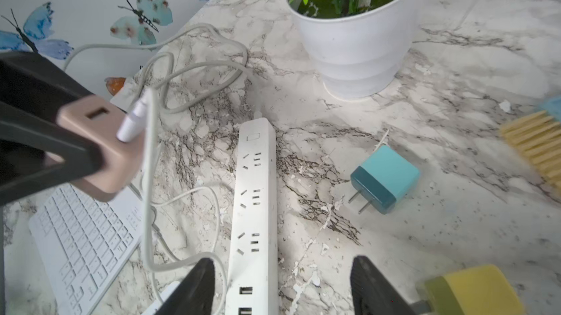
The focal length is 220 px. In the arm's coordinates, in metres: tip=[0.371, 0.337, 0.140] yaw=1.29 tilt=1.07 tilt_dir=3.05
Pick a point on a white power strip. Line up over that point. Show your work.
White power strip: pixel (254, 187)
Going straight down, the gripper lands at: (325, 285)
Offset right in the picture ≈ -0.062 m
Offset up in the picture ≈ 0.083 m
Picture right, in the arm's axes = (cos(yaw), sin(yaw)) = (cos(1.29), sin(1.29)) = (0.277, 0.961)
Picture up, in the arm's axes = (-sin(yaw), cos(yaw)) = (-0.961, 0.277)
Move = offset right · picture right + offset up · picture up = -0.062 · (0.277, 0.961) + 0.083 · (-0.961, 0.277) = (-0.097, -0.037) m
Goal = tip + move = (0.371, 0.337) + (-0.097, -0.037) = (0.274, 0.300) m
Distance to move = √((-0.097)² + (-0.037)²) = 0.104 m
Lined up to begin with (within 0.02 m)? 0.104 ≥ 0.02, so no
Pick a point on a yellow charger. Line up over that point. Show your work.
Yellow charger: pixel (474, 294)
Going straight down, the gripper lands at: (325, 285)
Offset right in the picture ≈ 0.097 m
Offset up in the picture ≈ -0.006 m
Picture right, in the arm's axes = (cos(yaw), sin(yaw)) = (cos(1.29), sin(1.29)) = (0.277, 0.961)
Picture up, in the arm's axes = (-sin(yaw), cos(yaw)) = (-0.961, 0.277)
Move = offset right · picture right + offset up · picture up = 0.097 · (0.277, 0.961) + (-0.006) · (-0.961, 0.277) = (0.033, 0.092) m
Goal = tip + move = (0.371, 0.337) + (0.033, 0.092) = (0.404, 0.429) m
Distance to move = √(0.033² + 0.092²) = 0.098 m
Lined up to begin with (within 0.02 m)? 0.098 ≥ 0.02, so no
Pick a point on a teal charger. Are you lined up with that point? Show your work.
Teal charger: pixel (384, 179)
Going straight down, the gripper lands at: (325, 285)
Offset right in the picture ≈ 0.064 m
Offset up in the picture ≈ 0.074 m
Picture right, in the arm's axes = (cos(yaw), sin(yaw)) = (cos(1.29), sin(1.29)) = (0.277, 0.961)
Picture up, in the arm's axes = (-sin(yaw), cos(yaw)) = (-0.961, 0.277)
Move = offset right · picture right + offset up · picture up = 0.064 · (0.277, 0.961) + 0.074 · (-0.961, 0.277) = (-0.053, 0.082) m
Goal = tip + move = (0.371, 0.337) + (-0.053, 0.082) = (0.318, 0.419) m
Distance to move = √((-0.053)² + 0.082²) = 0.098 m
Lined up (within 0.02 m)? 0.098 ≥ 0.02, so no
